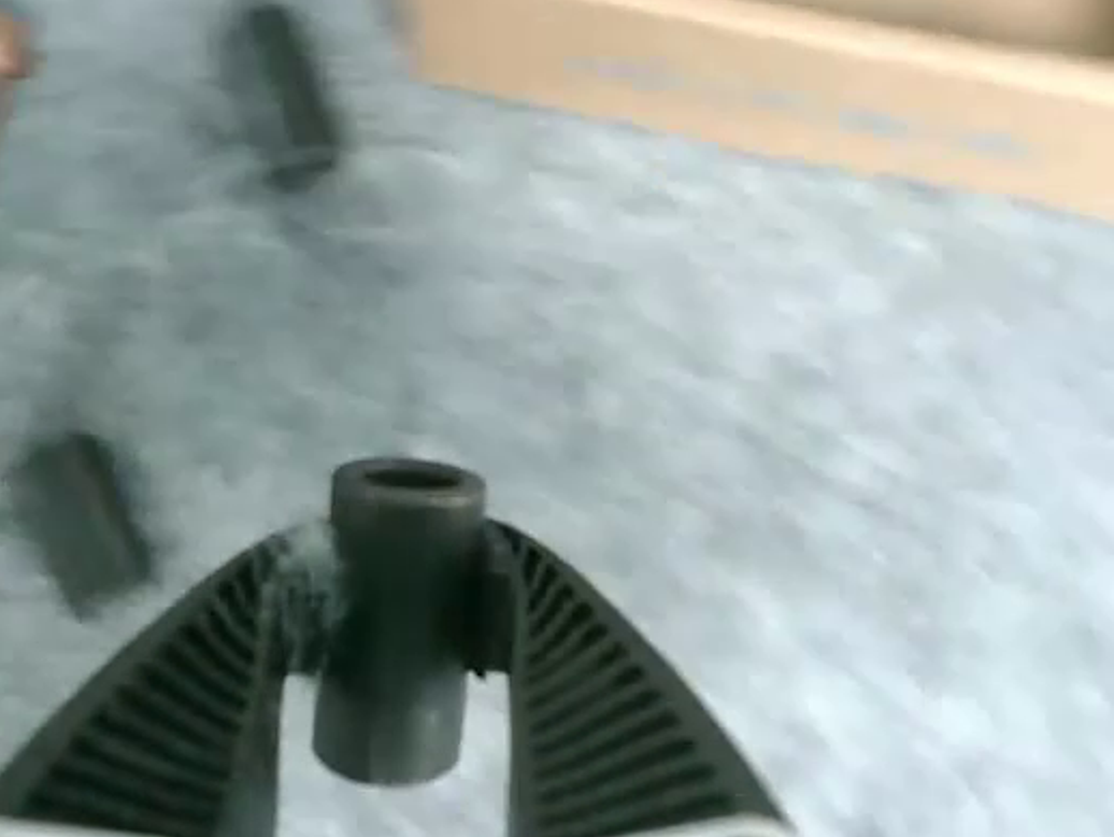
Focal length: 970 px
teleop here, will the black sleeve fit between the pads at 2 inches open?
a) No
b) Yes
b) Yes
